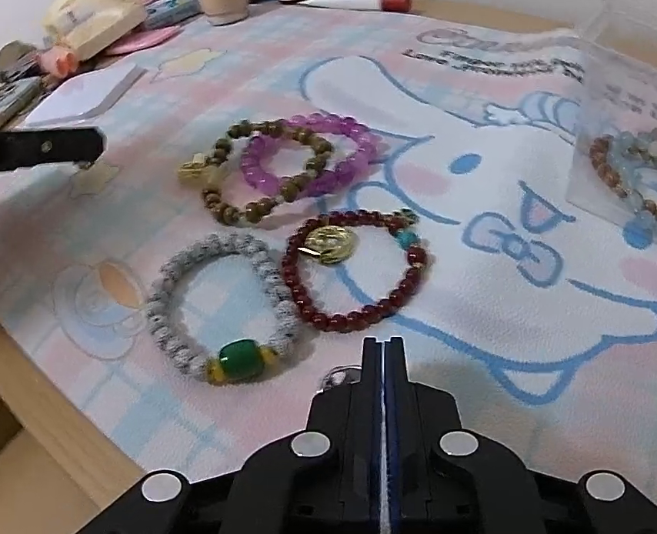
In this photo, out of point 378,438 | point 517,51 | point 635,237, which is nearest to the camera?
point 378,438

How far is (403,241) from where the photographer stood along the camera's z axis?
18.2cm

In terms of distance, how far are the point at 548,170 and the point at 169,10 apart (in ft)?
1.51

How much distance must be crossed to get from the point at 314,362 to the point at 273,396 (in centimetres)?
1.8

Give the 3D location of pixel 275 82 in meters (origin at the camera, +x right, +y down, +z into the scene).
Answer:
(-0.038, -0.125, 0.306)

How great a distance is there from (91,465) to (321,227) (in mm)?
131

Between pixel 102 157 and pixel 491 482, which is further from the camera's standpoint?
pixel 102 157

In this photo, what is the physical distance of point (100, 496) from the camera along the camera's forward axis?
129mm

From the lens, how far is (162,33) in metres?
0.43

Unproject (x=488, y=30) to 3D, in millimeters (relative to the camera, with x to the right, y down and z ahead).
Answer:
(134, -202, 352)

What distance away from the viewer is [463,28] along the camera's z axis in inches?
14.06

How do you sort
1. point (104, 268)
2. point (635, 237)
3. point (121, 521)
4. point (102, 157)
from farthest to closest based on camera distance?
point (102, 157), point (104, 268), point (635, 237), point (121, 521)

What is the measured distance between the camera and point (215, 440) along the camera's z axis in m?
0.14

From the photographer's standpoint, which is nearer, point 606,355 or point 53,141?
point 606,355

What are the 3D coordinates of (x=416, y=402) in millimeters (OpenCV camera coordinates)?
(17, 28, 93)

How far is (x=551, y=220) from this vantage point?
7.19 inches

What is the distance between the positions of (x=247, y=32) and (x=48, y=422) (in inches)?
14.43

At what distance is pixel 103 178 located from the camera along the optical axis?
0.25 meters

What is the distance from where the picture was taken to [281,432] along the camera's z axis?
13.8 cm

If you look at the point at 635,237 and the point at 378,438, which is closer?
the point at 378,438

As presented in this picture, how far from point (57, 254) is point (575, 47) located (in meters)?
0.36

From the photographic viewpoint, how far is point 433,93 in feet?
0.90

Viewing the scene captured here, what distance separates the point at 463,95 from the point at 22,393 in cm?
28.4
